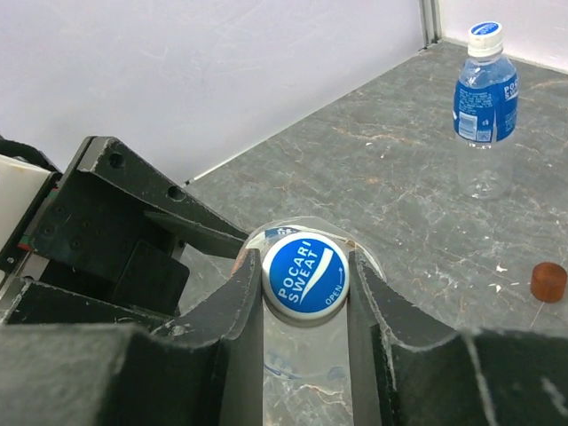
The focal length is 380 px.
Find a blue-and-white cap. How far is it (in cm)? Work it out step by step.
Pixel: (305, 276)
Opposite edges: (305, 231), (305, 319)
Size in the image = 319 - 231 = 88 px
Physical size ≈ 2.9 cm
Depth = focal length · physical size / size in the image = 380 · 2.9 / 88 = 12.5 cm
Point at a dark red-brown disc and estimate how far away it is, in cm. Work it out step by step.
Pixel: (548, 280)
Opposite edges: (545, 302), (552, 261)
Size in the image = √((552 - 545)² + (302 - 261)²) = 42 px
Physical size ≈ 4.0 cm
Depth = focal length · physical size / size in the image = 380 · 4.0 / 42 = 36.2 cm
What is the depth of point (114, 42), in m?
0.63
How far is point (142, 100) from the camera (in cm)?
69.9
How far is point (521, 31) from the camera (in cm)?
68.3
